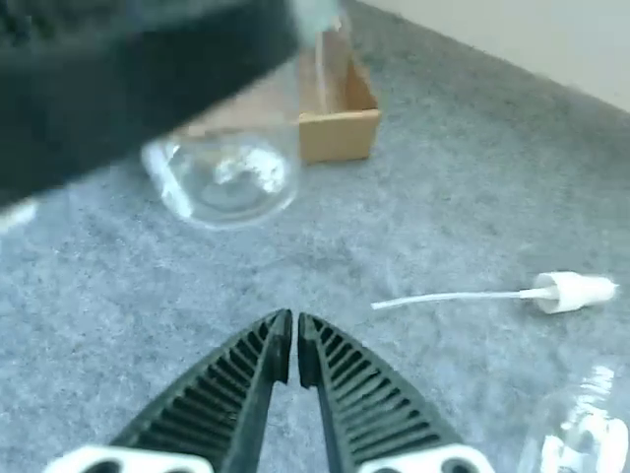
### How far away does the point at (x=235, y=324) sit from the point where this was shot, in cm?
23.5 cm

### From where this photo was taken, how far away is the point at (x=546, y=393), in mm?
228 mm

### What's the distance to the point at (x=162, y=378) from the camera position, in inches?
8.5 in

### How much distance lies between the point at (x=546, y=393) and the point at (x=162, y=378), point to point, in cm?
19.3 cm

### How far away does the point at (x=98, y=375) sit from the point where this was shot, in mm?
214 mm

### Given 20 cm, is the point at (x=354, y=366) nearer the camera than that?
Yep

